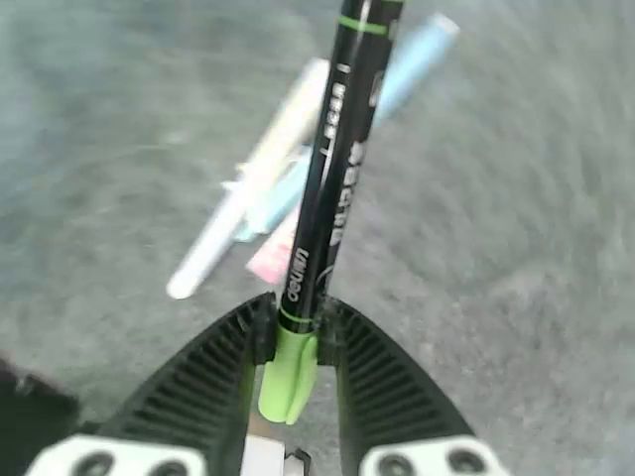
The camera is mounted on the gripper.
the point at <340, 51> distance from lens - 8.8 centimeters
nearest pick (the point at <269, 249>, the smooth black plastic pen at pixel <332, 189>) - the smooth black plastic pen at pixel <332, 189>
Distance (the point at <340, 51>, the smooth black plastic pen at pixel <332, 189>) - 2.8 centimeters
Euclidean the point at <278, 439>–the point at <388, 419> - 20.9 centimeters
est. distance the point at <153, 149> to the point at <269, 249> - 7.9 centimeters
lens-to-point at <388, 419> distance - 8.7 centimeters
